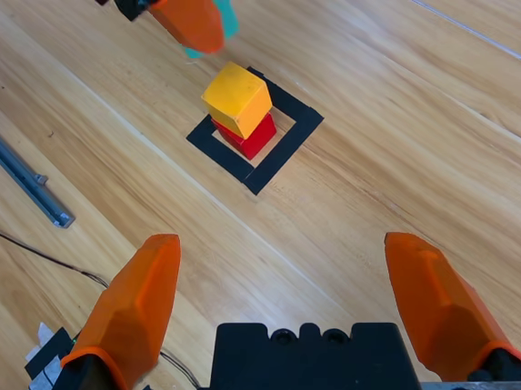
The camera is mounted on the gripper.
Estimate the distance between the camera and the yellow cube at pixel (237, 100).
About 28.1cm.

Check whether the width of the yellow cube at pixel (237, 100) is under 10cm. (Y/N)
Y.

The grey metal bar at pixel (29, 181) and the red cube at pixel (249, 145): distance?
About 24.8cm.

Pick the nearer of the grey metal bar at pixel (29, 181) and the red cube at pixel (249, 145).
The red cube.

